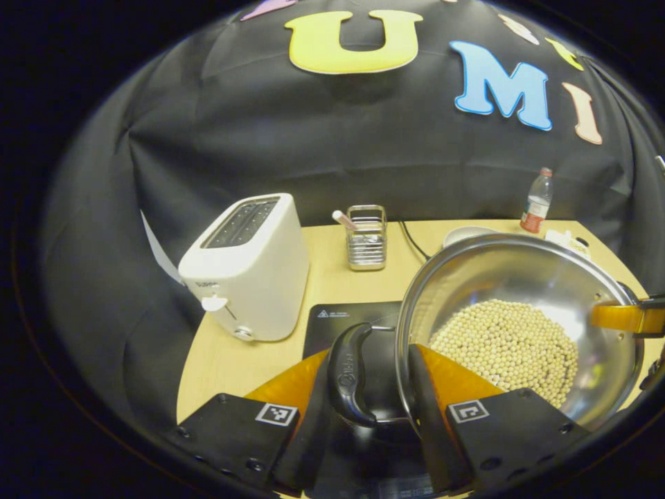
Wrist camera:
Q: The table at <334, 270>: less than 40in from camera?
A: Yep.
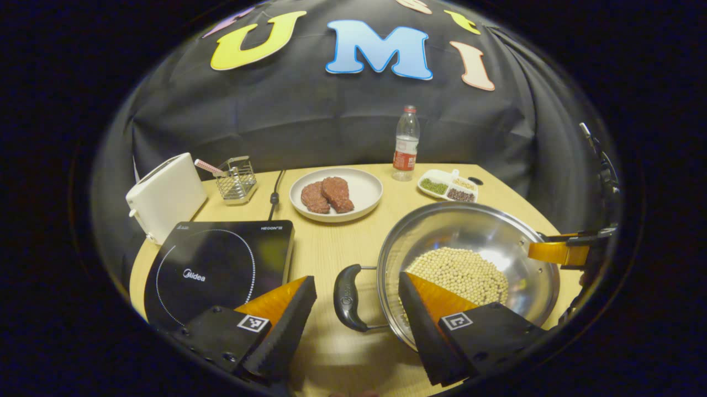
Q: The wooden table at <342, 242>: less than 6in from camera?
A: Nope.
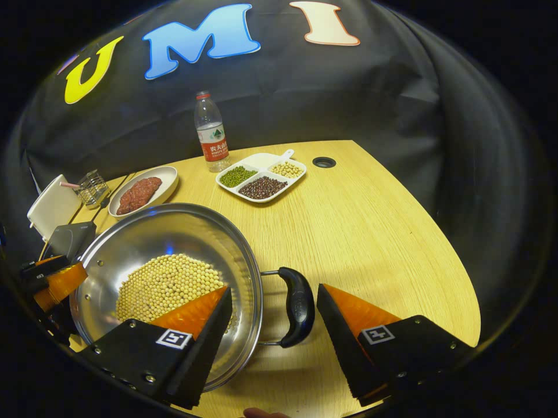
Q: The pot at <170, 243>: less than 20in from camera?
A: Yep.
